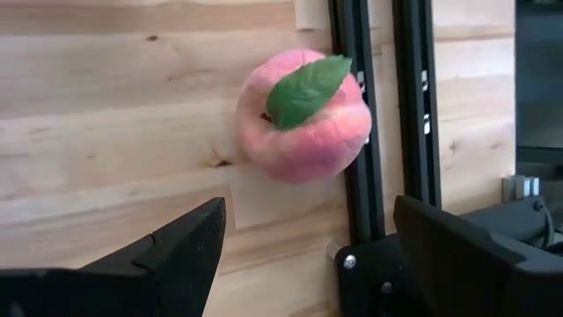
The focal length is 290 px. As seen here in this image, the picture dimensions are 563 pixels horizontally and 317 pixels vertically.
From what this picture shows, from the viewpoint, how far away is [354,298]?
8.34 inches

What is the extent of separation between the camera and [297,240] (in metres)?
0.21

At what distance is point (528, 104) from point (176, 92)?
1424 mm

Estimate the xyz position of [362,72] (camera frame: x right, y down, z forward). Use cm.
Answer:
(5.4, -6.1, 20.3)

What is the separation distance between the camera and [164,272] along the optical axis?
0.06 meters

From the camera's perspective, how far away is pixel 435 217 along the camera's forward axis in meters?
0.08

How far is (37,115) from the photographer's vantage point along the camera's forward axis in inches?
6.24

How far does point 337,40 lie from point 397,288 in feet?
0.61

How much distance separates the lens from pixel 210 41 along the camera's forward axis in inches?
7.15

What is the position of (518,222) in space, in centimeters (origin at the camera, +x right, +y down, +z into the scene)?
(21.4, 5.9, 26.0)

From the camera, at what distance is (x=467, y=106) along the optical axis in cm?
25.3

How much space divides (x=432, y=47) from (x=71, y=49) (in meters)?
0.25

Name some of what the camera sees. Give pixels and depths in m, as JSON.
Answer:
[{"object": "pink peach", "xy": [303, 114], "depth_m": 0.146}]

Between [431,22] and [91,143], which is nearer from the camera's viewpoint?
[91,143]

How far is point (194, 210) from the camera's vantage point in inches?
3.56

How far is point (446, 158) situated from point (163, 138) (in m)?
0.23

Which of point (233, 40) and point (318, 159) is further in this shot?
point (233, 40)

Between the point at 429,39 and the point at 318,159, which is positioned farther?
the point at 429,39
